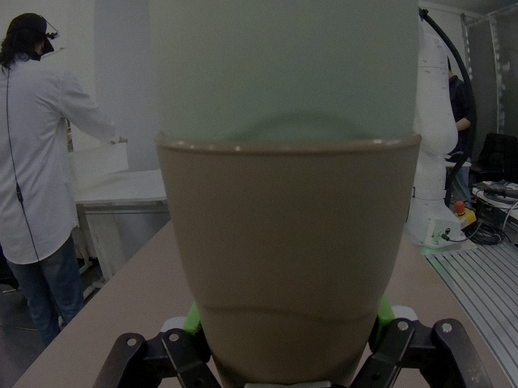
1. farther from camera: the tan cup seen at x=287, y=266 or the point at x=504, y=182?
Between the point at x=504, y=182 and the tan cup seen at x=287, y=266, the one that lies farther from the camera is the point at x=504, y=182.
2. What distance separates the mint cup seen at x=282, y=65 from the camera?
From where the picture was taken, the mint cup seen at x=282, y=65 is about 5.3 centimeters away.
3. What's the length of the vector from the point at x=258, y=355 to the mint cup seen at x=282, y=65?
In the real scene, the point at x=258, y=355 and the mint cup seen at x=282, y=65 are separated by 8.1 centimeters, point to point.
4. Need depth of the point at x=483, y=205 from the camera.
From the look of it, the point at x=483, y=205 is 94.4 centimeters from the camera.
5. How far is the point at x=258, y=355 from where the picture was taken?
From the lens, the point at x=258, y=355 is about 8.2 centimeters away.
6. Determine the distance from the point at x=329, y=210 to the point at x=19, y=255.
The actual distance between the point at x=329, y=210 and the point at x=19, y=255 is close to 112.7 centimeters.
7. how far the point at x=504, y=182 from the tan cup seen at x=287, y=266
The point at x=504, y=182 and the tan cup seen at x=287, y=266 are 145.7 centimeters apart.
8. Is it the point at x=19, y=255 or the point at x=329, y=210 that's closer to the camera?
Out of the point at x=19, y=255 and the point at x=329, y=210, closest to the camera is the point at x=329, y=210.
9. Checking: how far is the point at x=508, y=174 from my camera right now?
The point at x=508, y=174 is at a depth of 208.5 centimeters.
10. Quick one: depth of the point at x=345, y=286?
The distance between the lens and the point at x=345, y=286 is 7.1 centimeters.
